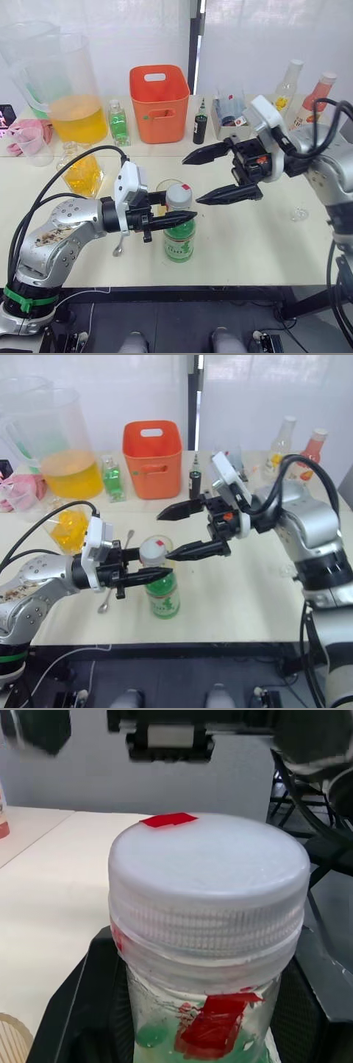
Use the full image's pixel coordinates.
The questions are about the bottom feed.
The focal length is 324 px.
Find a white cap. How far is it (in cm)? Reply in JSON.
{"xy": [210, 873], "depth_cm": 5.5}
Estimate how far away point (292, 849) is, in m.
0.063
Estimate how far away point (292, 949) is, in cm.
6.1
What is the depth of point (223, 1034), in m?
0.063
